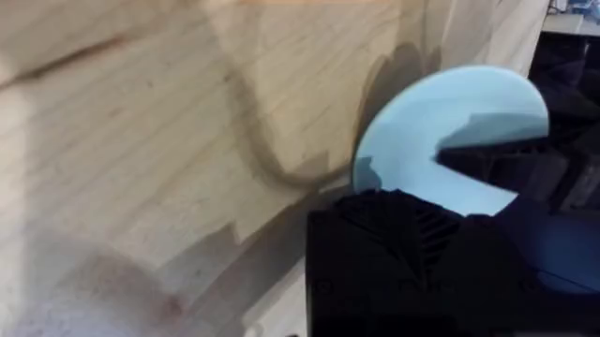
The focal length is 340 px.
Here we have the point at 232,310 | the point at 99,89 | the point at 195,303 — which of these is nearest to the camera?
the point at 99,89

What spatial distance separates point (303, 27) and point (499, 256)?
119 mm

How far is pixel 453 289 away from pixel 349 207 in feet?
0.199

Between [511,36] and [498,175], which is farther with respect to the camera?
[511,36]

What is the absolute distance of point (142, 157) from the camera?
0.305 feet

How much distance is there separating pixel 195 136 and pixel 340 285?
74 millimetres

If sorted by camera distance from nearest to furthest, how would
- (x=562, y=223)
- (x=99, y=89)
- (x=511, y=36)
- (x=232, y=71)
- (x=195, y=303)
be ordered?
(x=99, y=89)
(x=232, y=71)
(x=195, y=303)
(x=511, y=36)
(x=562, y=223)

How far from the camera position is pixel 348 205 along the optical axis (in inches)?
6.72

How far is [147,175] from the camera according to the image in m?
0.096

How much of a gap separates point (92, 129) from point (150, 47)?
0.025 meters

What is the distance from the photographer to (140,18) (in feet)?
0.267

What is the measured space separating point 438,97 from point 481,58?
0.705ft

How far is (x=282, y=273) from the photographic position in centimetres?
17.2

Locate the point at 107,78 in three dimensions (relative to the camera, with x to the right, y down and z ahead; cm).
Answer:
(-4.5, -2.2, 8.0)

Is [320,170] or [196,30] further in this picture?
[320,170]

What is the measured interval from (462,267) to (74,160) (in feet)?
0.437

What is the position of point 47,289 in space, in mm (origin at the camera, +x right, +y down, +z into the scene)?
(-62, 29, 84)

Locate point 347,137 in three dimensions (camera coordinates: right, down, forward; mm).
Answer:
(26, -18, 180)

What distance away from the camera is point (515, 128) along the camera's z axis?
0.200 meters

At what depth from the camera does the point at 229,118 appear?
112mm

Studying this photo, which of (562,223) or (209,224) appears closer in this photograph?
(209,224)

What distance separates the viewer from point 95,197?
0.283 feet

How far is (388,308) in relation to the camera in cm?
11.5
